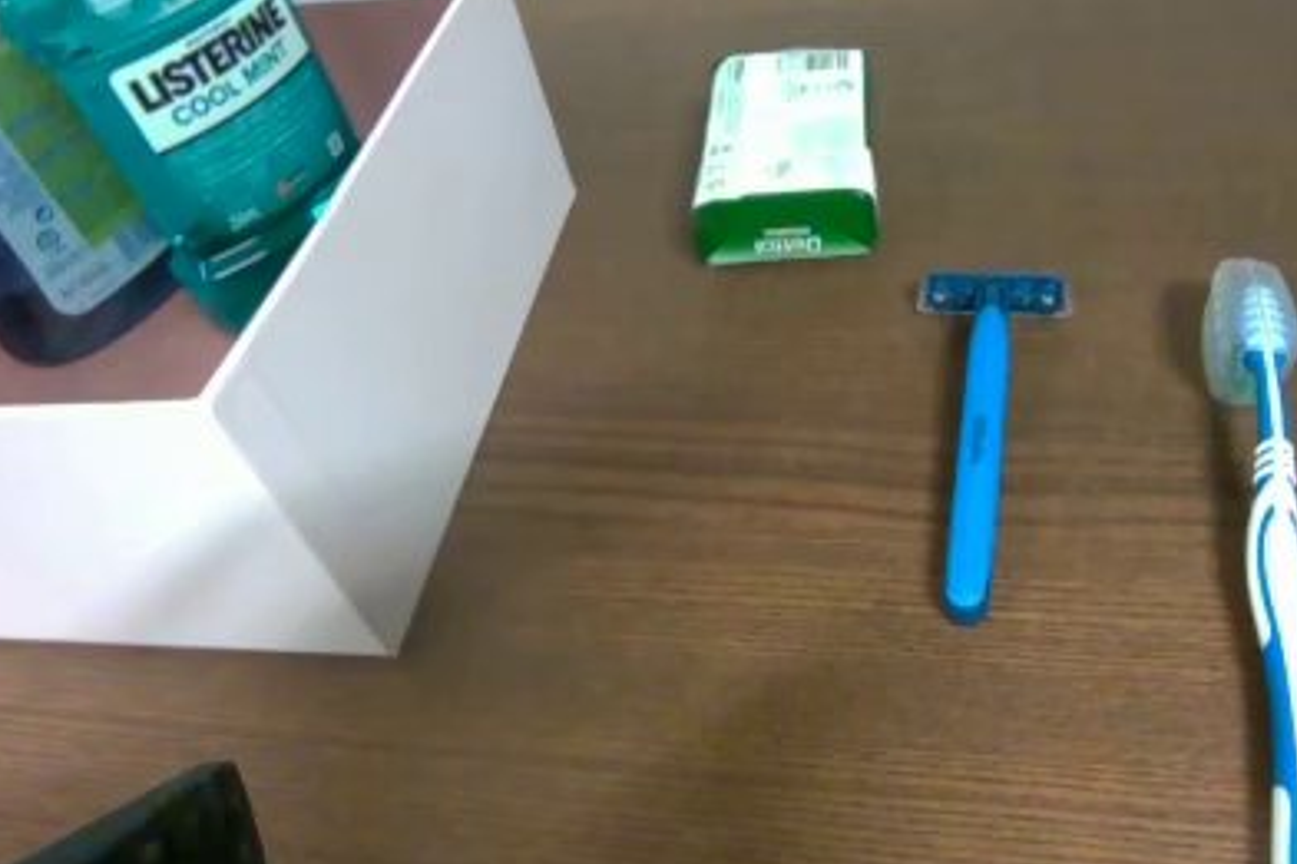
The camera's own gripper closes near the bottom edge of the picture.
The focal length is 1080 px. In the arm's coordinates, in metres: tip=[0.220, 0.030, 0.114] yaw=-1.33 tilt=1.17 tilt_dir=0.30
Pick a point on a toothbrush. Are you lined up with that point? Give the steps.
Toothbrush: pixel (1255, 336)
Going straight down, the gripper lands: below the picture
Offset right in the picture ≈ 0.107 m
Offset up in the picture ≈ 0.161 m
Picture right, in the arm's axes = (cos(yaw), sin(yaw)) = (cos(-1.33), sin(-1.33)) = (0.238, -0.971)
Picture up, in the arm's axes = (-sin(yaw), cos(yaw)) = (0.971, 0.238)
Move = offset right · picture right + offset up · picture up = 0.107 · (0.238, -0.971) + 0.161 · (0.971, 0.238) = (0.182, -0.066) m
Goal = tip + move = (0.220, 0.030) + (0.182, -0.066) = (0.402, -0.036) m
Distance to move = √(0.182² + (-0.066)²) = 0.194 m
Lined up (within 0.02 m)? 0.194 ≥ 0.02, so no
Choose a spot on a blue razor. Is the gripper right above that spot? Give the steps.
Blue razor: pixel (990, 296)
Going straight down, the gripper lands: below the picture
Offset right in the picture ≈ 0.047 m
Offset up in the picture ≈ 0.201 m
Picture right, in the arm's axes = (cos(yaw), sin(yaw)) = (cos(-1.33), sin(-1.33)) = (0.238, -0.971)
Picture up, in the arm's axes = (-sin(yaw), cos(yaw)) = (0.971, 0.238)
Move = offset right · picture right + offset up · picture up = 0.047 · (0.238, -0.971) + 0.201 · (0.971, 0.238) = (0.206, 0.002) m
Goal = tip + move = (0.220, 0.030) + (0.206, 0.002) = (0.426, 0.032) m
Distance to move = √(0.206² + 0.002²) = 0.206 m
Lined up (within 0.02 m)? 0.206 ≥ 0.02, so no
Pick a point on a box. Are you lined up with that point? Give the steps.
Box: pixel (180, 494)
Going straight down, the gripper lands: below the picture
Offset right in the picture ≈ -0.129 m
Offset up in the picture ≈ 0.096 m
Picture right, in the arm's axes = (cos(yaw), sin(yaw)) = (cos(-1.33), sin(-1.33)) = (0.238, -0.971)
Picture up, in the arm's axes = (-sin(yaw), cos(yaw)) = (0.971, 0.238)
Move = offset right · picture right + offset up · picture up = -0.129 · (0.238, -0.971) + 0.096 · (0.971, 0.238) = (0.063, 0.148) m
Goal = tip + move = (0.220, 0.030) + (0.063, 0.148) = (0.283, 0.178) m
Distance to move = √(0.063² + 0.148²) = 0.161 m
Lined up (within 0.02 m)? 0.161 ≥ 0.02, so no
